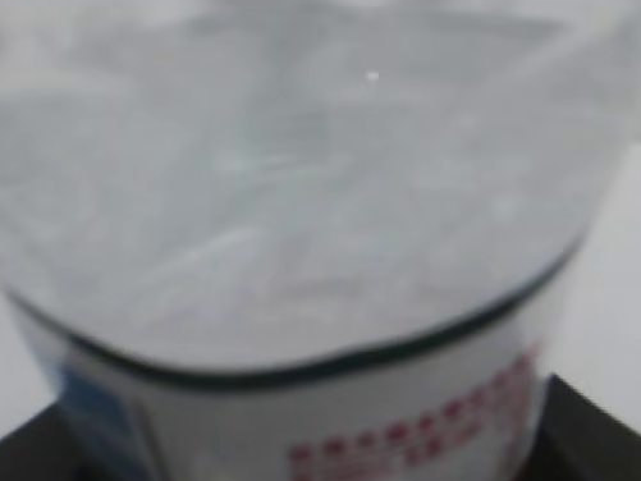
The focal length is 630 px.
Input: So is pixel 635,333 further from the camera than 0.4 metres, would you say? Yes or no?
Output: No.
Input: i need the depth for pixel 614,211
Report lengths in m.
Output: It's 0.318 metres away.
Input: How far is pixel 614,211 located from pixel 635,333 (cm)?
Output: Close to 8.2 centimetres.
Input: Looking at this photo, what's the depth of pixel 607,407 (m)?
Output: Maybe 0.232 metres.
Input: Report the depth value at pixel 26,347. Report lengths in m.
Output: The camera is 0.259 metres from pixel 26,347.
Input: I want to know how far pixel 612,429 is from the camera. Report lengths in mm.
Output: It's about 79 millimetres away.
